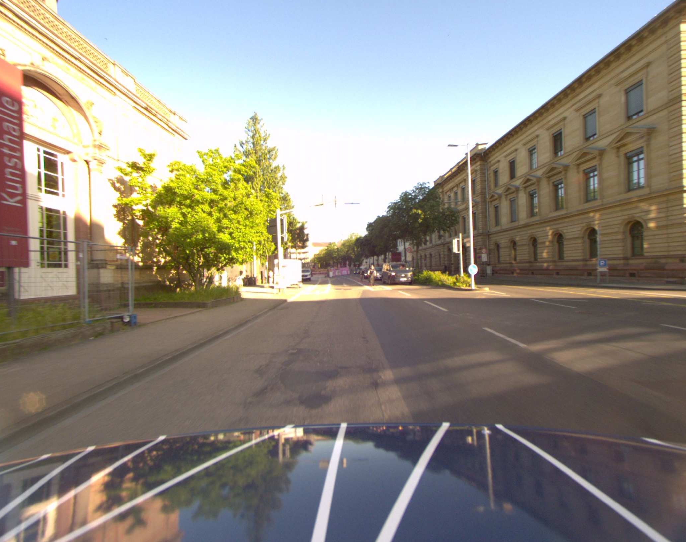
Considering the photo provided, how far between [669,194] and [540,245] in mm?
11830

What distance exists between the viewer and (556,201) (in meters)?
28.3

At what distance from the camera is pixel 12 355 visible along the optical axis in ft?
17.4

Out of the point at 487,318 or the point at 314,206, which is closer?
the point at 487,318

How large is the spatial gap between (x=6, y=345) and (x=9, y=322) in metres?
1.05

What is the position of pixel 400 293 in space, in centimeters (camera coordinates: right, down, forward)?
(342, 136, 1788)

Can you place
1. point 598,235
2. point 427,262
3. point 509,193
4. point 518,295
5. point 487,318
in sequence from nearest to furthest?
point 487,318 < point 518,295 < point 598,235 < point 509,193 < point 427,262

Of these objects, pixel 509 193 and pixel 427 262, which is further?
pixel 427 262

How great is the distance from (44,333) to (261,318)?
19.3ft

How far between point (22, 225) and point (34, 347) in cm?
271

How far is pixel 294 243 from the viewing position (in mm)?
36013

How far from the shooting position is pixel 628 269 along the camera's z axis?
21020 mm

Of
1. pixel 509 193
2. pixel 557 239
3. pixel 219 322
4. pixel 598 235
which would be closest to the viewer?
pixel 219 322

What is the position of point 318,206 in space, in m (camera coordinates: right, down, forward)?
(-1.64, -4.20, 19.76)

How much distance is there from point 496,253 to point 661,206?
19.9 meters

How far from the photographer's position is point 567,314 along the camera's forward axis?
363 inches

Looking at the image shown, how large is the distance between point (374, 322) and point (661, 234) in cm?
2186

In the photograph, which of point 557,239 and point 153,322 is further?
point 557,239

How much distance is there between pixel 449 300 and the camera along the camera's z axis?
13.6 m

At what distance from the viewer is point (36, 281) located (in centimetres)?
1016

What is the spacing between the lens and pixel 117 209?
13.2 metres

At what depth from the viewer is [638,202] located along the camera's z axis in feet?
66.6

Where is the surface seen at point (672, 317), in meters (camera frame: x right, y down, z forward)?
(9.30, 1.30, 8.48)
